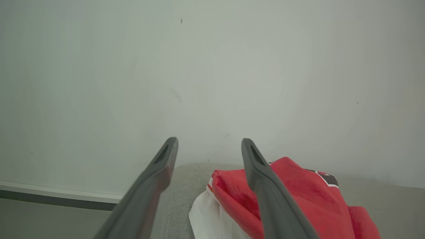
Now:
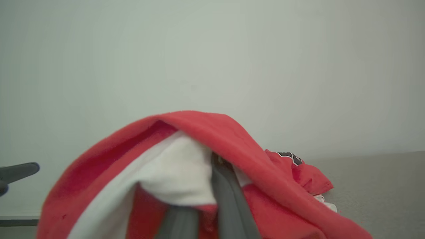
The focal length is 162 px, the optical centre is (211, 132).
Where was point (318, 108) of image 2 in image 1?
[338, 115]
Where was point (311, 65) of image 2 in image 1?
[356, 54]
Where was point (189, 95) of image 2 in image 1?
[176, 30]
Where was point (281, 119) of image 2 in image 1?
[292, 114]
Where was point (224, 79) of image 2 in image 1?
[239, 25]
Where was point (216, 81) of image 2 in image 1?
[227, 23]
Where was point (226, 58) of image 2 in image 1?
out of view
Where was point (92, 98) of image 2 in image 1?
out of view
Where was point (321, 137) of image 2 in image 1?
[325, 151]
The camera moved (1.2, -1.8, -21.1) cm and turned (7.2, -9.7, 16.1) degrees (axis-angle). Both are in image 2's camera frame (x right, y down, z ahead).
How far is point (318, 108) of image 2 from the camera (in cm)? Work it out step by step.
Same point in image 1: (338, 115)
Lens distortion: too large to triangulate
Estimated depth: about 62.5 cm
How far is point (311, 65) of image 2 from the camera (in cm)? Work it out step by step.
Same point in image 1: (356, 54)
Lens distortion: too large to triangulate
Estimated depth: about 57.3 cm
